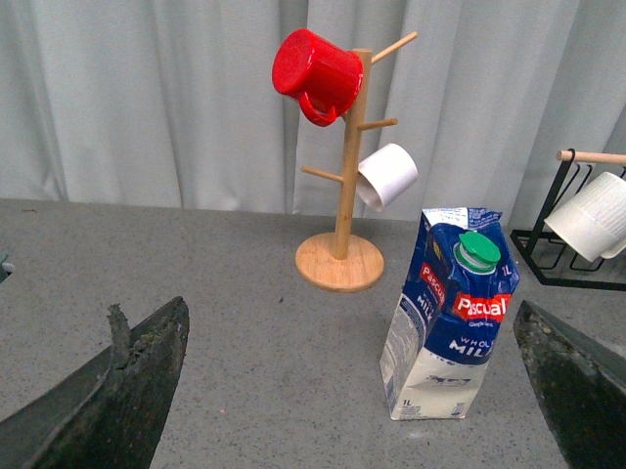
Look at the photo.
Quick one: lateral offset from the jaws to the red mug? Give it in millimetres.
left by 4 mm
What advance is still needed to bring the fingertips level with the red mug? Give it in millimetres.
327 mm
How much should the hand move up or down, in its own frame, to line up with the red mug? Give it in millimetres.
up by 23 mm
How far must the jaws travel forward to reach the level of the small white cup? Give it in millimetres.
393 mm
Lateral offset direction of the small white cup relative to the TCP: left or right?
right
